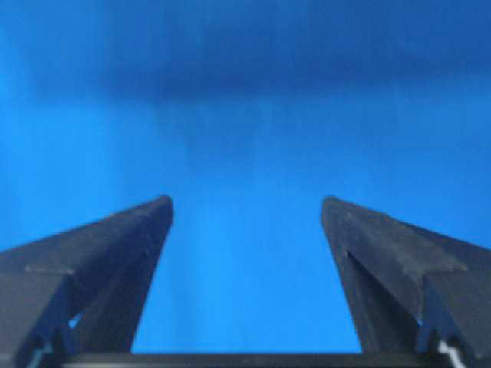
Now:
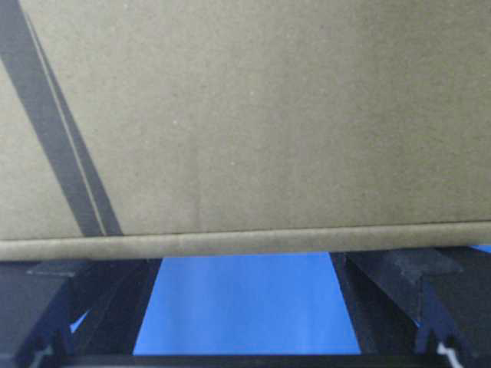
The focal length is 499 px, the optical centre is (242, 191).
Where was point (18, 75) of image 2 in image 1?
out of view
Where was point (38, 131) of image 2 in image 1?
out of view
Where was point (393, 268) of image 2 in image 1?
on the gripper
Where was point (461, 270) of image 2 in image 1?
on the gripper
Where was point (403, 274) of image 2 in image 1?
on the gripper
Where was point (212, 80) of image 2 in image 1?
out of view
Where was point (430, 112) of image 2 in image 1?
out of view
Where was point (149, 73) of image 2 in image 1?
out of view
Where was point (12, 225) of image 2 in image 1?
out of view
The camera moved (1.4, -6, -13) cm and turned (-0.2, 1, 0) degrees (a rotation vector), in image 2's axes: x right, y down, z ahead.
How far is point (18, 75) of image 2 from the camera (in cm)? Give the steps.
Same point in image 1: out of view, so can't triangulate
Depth ≈ 8.1 cm
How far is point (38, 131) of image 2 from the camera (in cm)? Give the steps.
Same point in image 1: out of view, so can't triangulate
Depth ≈ 8.5 cm
